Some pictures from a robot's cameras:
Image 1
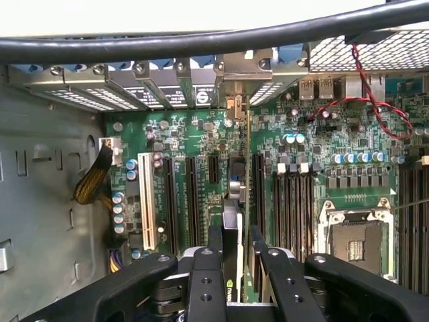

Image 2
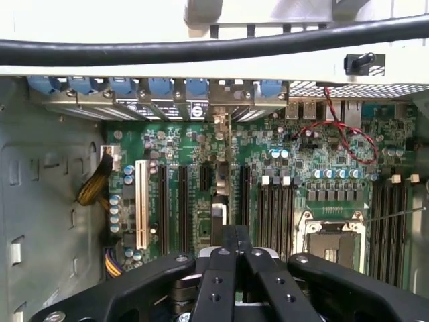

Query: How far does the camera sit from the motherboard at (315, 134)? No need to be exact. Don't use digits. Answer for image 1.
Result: Twenty-five centimetres.
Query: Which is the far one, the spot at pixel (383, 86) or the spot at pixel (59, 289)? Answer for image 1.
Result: The spot at pixel (383, 86).
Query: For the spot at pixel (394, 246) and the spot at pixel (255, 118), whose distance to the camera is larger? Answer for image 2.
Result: The spot at pixel (394, 246).
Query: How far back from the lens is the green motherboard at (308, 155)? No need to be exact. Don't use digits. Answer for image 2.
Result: Twenty-seven centimetres.
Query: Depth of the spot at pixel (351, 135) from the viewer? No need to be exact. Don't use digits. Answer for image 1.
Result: Twenty-five centimetres.
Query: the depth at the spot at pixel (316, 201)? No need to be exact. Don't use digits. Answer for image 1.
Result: Twenty-five centimetres.
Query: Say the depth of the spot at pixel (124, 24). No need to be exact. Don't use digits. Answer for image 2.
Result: Twenty-seven centimetres.
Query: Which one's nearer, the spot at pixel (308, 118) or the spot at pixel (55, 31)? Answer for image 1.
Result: The spot at pixel (55, 31).
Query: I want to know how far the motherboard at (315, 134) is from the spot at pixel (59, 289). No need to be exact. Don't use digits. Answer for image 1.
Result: Twenty-four centimetres.
